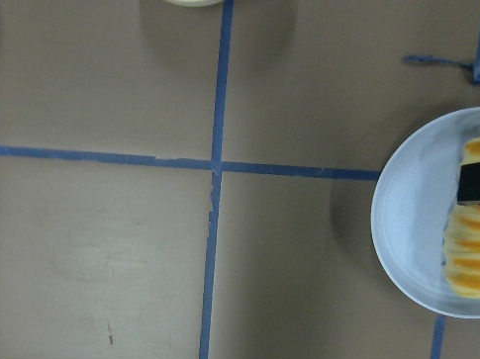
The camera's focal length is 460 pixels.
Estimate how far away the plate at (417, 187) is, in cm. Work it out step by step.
Physical size: about 18.7 cm
Edges: (437, 119), (437, 312)
Size in the image = 312 - 119 = 193 px
Depth = focal length * physical size / size in the image = 460 * 18.7 / 193 = 44.6 cm
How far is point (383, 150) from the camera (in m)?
0.461
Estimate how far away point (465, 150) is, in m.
0.439
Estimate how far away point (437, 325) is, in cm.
47.6
